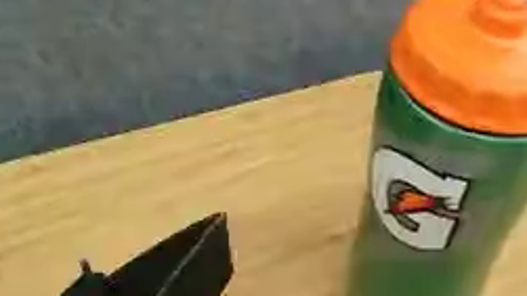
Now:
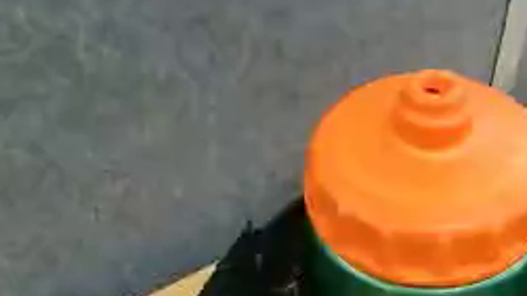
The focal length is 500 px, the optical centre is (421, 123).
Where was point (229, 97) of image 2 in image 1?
out of view
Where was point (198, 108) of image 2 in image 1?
out of view
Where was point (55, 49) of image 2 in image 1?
out of view
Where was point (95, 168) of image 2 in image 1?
out of view
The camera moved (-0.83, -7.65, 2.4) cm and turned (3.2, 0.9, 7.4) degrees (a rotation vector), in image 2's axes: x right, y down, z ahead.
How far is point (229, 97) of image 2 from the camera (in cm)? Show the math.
In image 1: out of view, so can't triangulate
Depth by eye ≈ 34.9 cm
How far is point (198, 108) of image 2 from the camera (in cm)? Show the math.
In image 1: out of view, so can't triangulate
Depth by eye ≈ 33.7 cm
